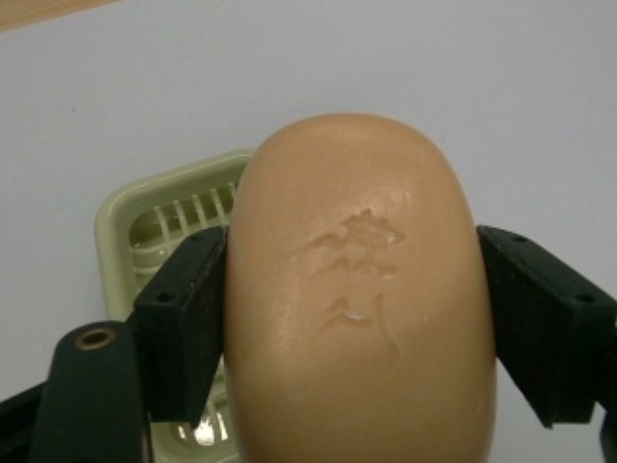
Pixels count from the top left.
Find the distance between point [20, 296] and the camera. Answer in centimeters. 19.3 centimeters
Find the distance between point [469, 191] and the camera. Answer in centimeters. 21.5 centimeters
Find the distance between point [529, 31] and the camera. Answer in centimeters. 26.9 centimeters
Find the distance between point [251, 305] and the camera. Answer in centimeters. 7.9 centimeters
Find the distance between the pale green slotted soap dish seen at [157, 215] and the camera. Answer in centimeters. 18.9 centimeters
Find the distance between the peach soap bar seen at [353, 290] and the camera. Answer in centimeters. 7.6 centimeters
